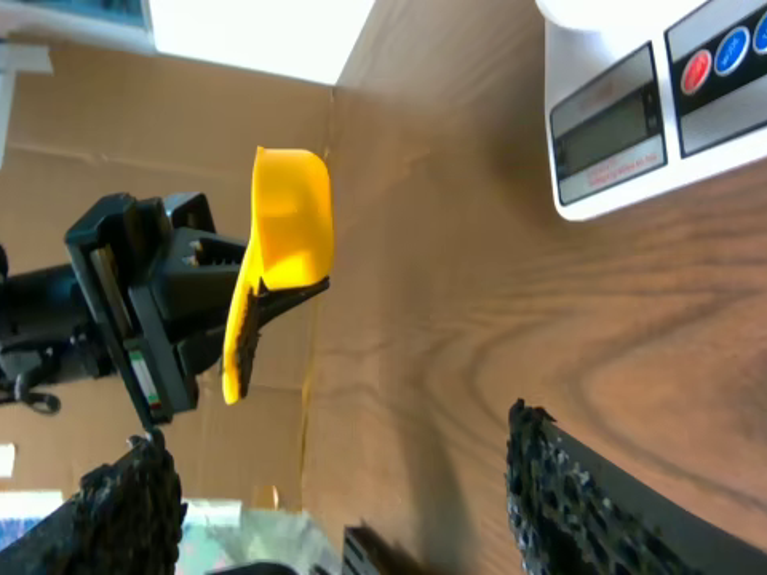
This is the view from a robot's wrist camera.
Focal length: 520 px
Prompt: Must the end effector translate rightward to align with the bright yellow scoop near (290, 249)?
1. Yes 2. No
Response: 2. No

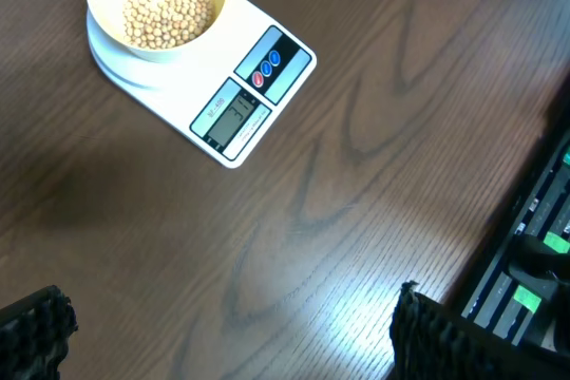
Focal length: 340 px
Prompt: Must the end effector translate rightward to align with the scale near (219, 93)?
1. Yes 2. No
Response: 2. No

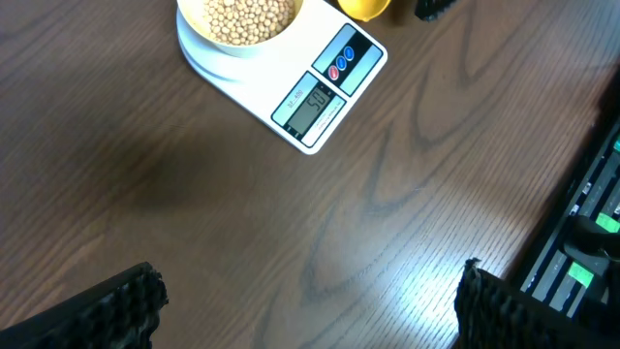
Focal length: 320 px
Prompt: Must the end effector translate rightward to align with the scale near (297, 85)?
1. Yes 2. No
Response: 2. No

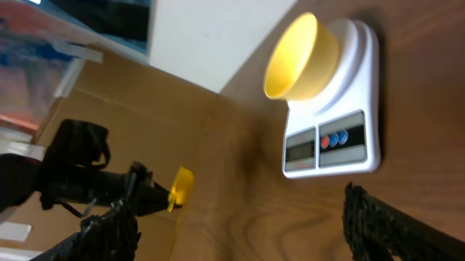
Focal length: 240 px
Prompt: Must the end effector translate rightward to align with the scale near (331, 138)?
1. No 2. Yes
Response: 2. Yes

